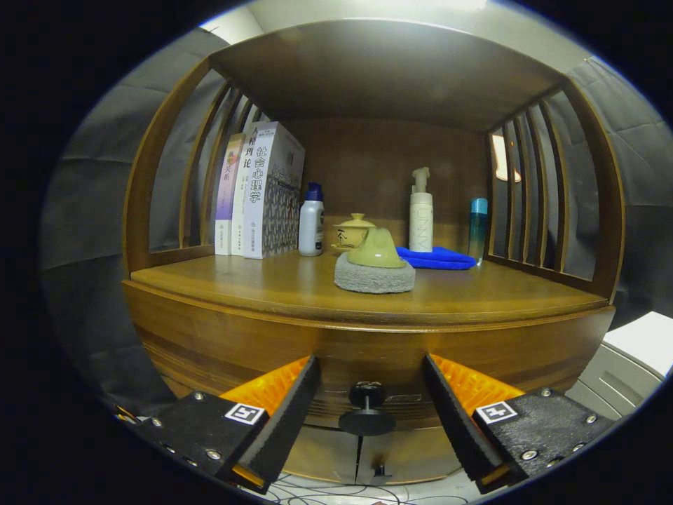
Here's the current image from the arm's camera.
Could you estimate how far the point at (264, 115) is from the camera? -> 43.6 cm
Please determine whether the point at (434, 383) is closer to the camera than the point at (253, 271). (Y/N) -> Y
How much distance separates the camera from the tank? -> not in the image
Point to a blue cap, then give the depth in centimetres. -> (315, 192), 37.4 cm
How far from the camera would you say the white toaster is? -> not visible
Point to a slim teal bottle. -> (478, 228)
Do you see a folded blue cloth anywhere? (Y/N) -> Y
